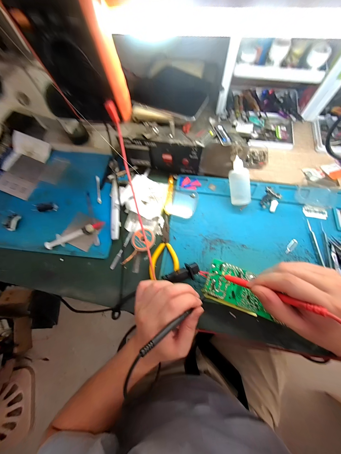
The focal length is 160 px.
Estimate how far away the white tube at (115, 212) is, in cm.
33.0
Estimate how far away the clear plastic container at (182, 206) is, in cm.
33.0
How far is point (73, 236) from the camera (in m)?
0.30
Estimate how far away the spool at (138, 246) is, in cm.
29.6
